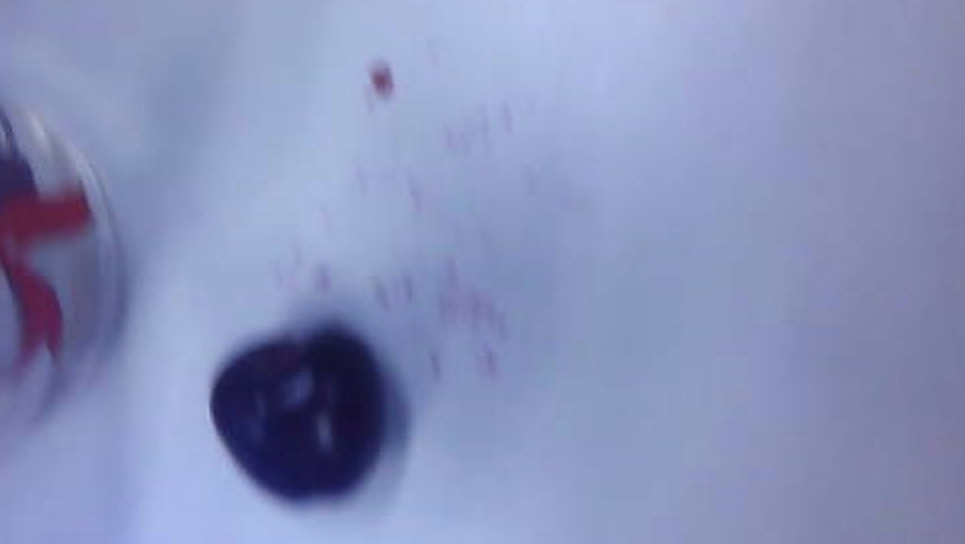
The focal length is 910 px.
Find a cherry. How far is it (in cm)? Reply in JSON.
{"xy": [304, 411], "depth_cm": 14.5}
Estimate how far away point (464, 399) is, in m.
0.16
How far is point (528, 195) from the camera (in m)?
0.16
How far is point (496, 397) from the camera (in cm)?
15.6
